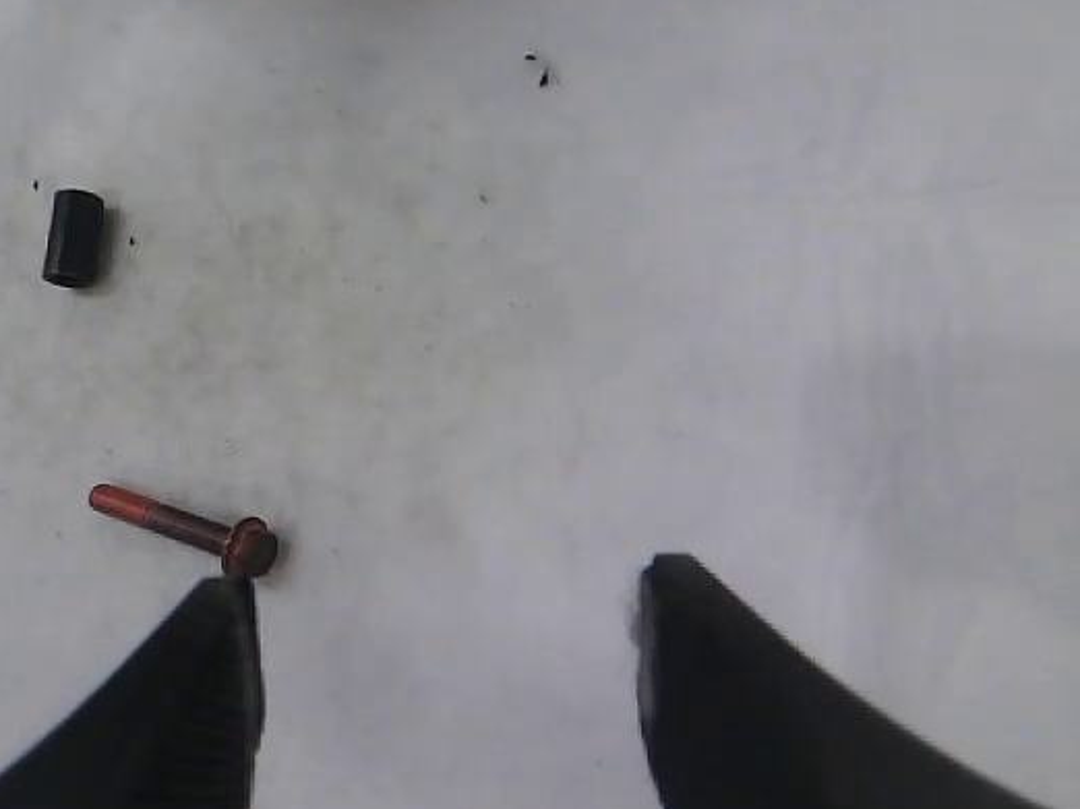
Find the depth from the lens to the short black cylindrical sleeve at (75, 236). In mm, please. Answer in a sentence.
The short black cylindrical sleeve at (75, 236) has a depth from the camera of 380 mm.
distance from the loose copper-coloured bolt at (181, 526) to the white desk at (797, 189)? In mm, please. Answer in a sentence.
The estimated distance from the white desk at (797, 189) to the loose copper-coloured bolt at (181, 526) is 225 mm.
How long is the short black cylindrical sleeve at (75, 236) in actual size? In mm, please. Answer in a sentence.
A ruler laid along the short black cylindrical sleeve at (75, 236) would read about 36 mm.
